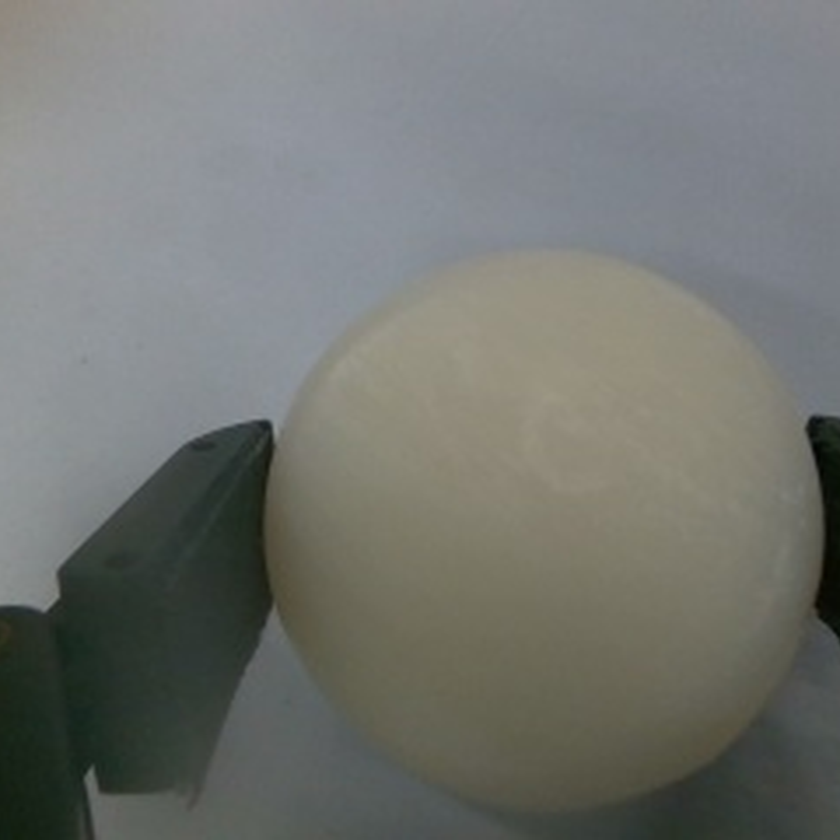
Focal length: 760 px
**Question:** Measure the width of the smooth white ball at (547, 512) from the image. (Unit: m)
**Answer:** 0.056 m

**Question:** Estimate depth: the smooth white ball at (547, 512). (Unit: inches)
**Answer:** 2.9 in

